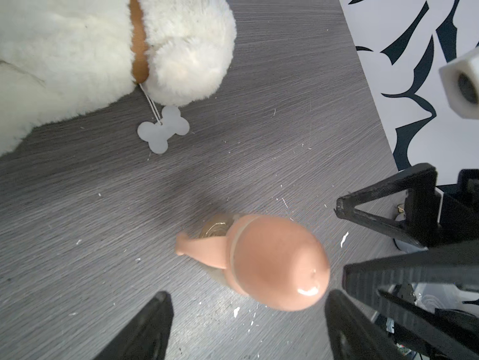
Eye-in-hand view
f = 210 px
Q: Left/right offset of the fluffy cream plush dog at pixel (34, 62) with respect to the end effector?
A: Left 0.135 m
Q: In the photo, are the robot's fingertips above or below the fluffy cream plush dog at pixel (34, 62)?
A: Below
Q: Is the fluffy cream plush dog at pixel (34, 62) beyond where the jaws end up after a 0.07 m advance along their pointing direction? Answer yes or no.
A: Yes
